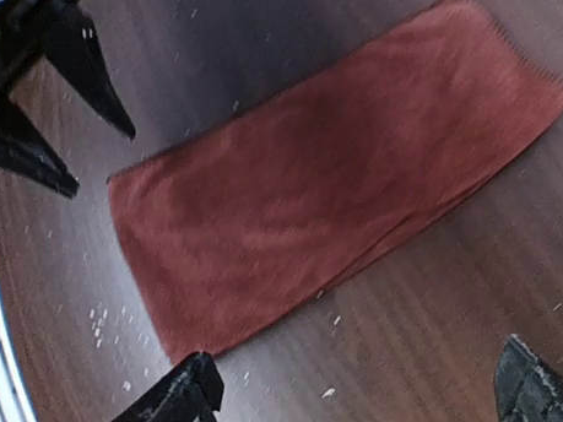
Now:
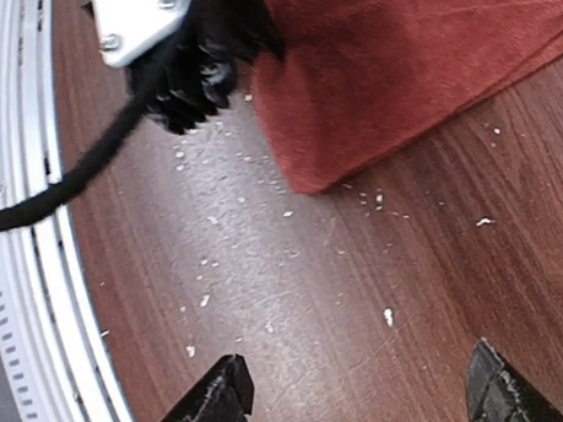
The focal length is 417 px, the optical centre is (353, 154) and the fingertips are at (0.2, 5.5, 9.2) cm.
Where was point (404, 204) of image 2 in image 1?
[266, 379]
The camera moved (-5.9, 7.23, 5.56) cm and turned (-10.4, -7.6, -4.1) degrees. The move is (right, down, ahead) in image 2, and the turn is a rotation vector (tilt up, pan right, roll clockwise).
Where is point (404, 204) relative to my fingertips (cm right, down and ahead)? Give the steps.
Same point in image 1: (266, 379)
Lens distortion: too large to triangulate
Depth ≈ 21.4 cm
Right of the camera = (x - centre x) · depth / focal length = (404 - 353) · 21.4 / 417 = 2.6 cm
Down from the camera = (y - centre y) · depth / focal length = (204 - 154) · 21.4 / 417 = 2.6 cm
Offset = (right, down, depth) - fingertips = (2.6, 2.6, 21.4) - (0.2, 5.5, 9.2) = (2.4, -2.9, 12.2) cm
Between the fingers? no
